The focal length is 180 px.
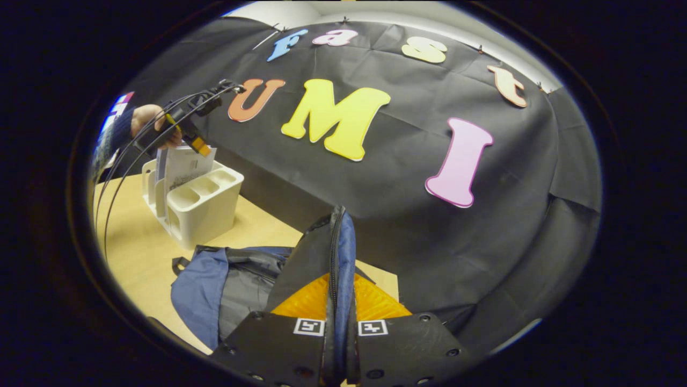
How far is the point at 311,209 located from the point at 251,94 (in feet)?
2.36

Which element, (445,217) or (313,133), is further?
(313,133)

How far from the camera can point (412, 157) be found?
476 millimetres

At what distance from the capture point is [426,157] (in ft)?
1.51

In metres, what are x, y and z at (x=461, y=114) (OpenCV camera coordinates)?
(0.400, -0.352, 0.400)

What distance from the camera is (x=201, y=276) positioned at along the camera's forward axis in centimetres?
25.8

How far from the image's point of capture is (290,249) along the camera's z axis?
0.53 metres

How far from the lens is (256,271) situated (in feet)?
1.16

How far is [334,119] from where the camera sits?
1.774ft

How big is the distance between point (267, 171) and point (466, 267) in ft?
2.72

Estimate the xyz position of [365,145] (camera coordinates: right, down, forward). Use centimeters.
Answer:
(8.0, -22.7, 52.2)

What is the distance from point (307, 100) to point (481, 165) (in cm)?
66.0

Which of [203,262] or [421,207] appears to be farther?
[421,207]

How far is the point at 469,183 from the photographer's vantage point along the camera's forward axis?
408mm

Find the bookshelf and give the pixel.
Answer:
(206,207)

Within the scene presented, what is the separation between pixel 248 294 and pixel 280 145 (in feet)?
1.90

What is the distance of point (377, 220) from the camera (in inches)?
21.36
